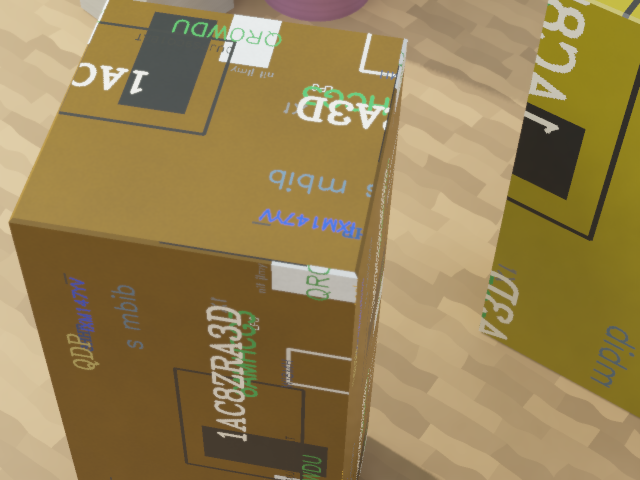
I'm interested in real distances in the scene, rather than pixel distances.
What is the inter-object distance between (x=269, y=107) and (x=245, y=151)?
0.01m

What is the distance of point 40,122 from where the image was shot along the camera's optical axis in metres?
0.54

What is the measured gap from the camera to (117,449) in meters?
0.33

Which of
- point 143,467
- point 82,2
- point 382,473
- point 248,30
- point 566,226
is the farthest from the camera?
point 82,2

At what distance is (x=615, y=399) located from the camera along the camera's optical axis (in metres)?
0.46

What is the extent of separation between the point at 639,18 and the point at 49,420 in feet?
0.81

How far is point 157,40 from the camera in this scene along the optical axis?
297mm

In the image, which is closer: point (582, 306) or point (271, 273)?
point (271, 273)

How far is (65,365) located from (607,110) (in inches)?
6.75

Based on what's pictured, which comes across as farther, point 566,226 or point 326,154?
point 566,226

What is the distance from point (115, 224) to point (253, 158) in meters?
0.03

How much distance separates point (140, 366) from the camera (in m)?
0.30

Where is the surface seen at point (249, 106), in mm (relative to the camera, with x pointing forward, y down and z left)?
(284, -30, 16)

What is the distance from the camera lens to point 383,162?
282 millimetres

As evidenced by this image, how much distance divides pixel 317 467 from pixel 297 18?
31.0 cm

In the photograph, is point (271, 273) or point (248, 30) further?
point (248, 30)

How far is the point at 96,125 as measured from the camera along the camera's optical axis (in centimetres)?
28.0

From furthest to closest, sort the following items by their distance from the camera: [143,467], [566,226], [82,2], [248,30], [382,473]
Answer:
[82,2], [382,473], [566,226], [143,467], [248,30]

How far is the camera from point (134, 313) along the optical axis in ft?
0.92

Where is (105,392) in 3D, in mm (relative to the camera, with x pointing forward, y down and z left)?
(310, 38, 53)

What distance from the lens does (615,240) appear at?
399 millimetres

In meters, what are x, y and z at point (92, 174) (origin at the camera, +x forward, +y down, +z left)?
(0.270, -0.014, 0.049)

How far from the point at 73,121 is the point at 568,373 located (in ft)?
0.80
